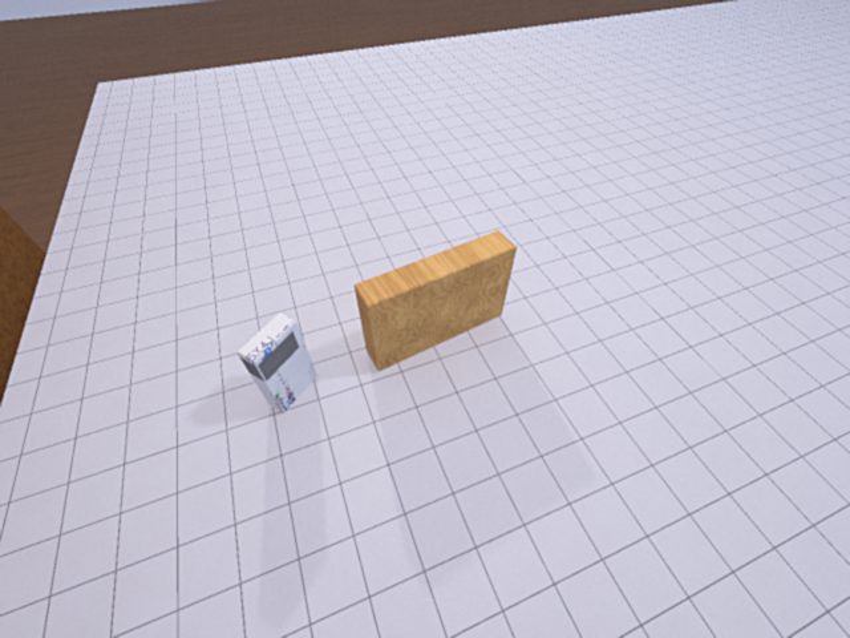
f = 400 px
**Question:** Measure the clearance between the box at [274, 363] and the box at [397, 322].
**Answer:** Approximately 3.7 cm.

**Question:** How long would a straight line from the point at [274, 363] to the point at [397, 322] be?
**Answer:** Approximately 7.3 cm.

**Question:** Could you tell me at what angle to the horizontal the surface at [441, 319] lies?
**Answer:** Approximately 90°.

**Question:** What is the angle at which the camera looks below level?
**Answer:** Approximately 50°.

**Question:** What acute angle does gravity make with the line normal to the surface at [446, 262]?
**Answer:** Approximately 0°.

